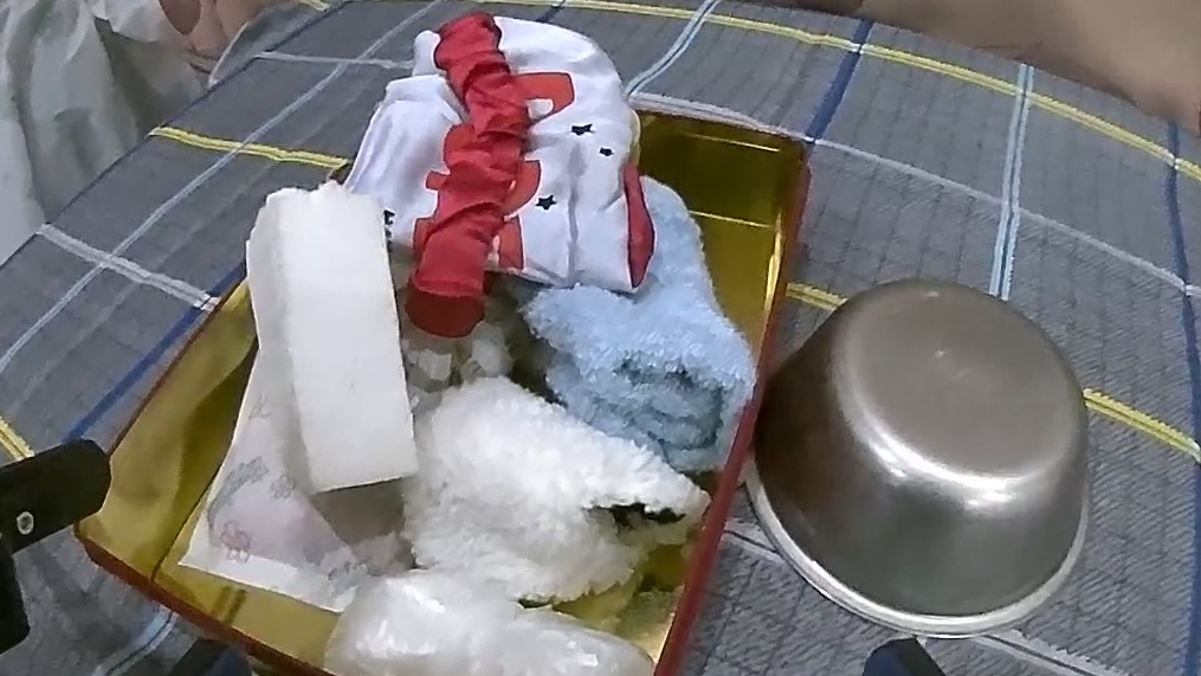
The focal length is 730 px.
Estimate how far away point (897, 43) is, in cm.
36.8
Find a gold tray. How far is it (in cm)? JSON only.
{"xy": [741, 184], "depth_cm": 27.8}
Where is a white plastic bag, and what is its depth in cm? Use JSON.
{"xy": [439, 643], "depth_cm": 16.4}
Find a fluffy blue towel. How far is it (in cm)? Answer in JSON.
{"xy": [650, 365], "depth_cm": 16.7}
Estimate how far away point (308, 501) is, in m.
0.212
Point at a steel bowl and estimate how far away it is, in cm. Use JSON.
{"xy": [918, 450], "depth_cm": 17.9}
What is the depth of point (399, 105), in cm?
19.6
